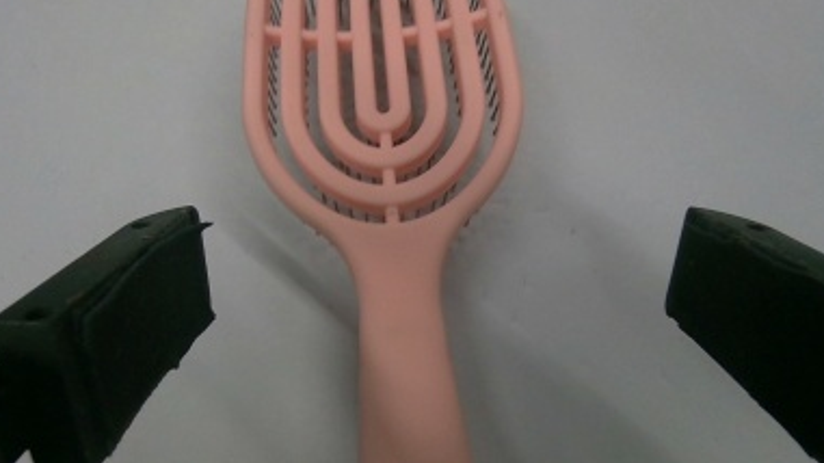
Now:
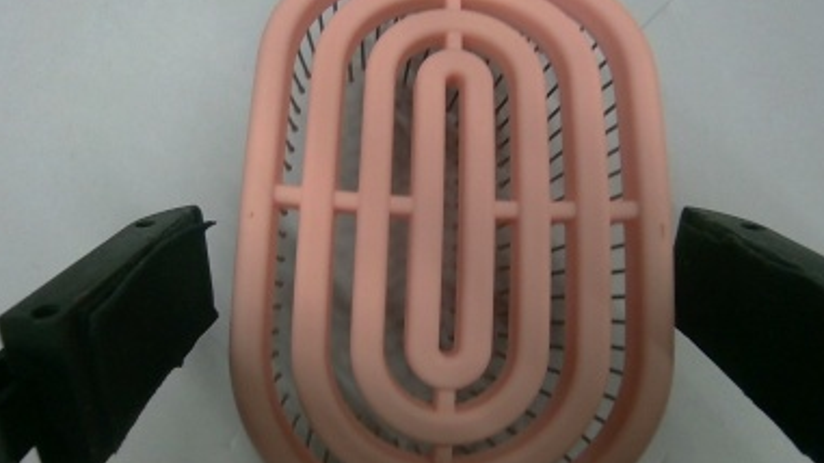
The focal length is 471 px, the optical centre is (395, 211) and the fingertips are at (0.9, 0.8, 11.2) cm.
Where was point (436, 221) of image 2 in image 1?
[367, 43]
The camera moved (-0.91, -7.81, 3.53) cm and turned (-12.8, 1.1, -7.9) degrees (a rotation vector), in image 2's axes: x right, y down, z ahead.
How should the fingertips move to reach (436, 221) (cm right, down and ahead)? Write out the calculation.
Same point in image 1: (367, 43)
Lens distortion: small
Without the rotation = (367, 43) rotated by (12.8, -1.1, 7.9) degrees = (388, -91)
Disparity in y = -91 - 221 = -312 px
Pixels from centre = -91 - 211 = -302 px
Depth = (focal length * move down - pixels from centre * move ahead) / disparity = (471 * (-7.81) - (-302) * 3.53) / (-312) = (-3678.51 - (-1066.06)) / (-312) = -2612.45 / (-312) = 8.4 cm
Right of the camera = (x - centre x) * depth / focal length = (436 - 395) * 8.4 / 471 = 0.7 cm
Down from the camera = (y - centre y) * depth / focal length = (221 - 211) * 8.4 / 471 = 0.2 cm
Offset = (right, down, depth) - fingertips = (0.7, 0.2, 8.4) - (0.9, 0.8, 11.2) = (-0.2, -0.6, -2.8) cm
Between the fingers? maybe
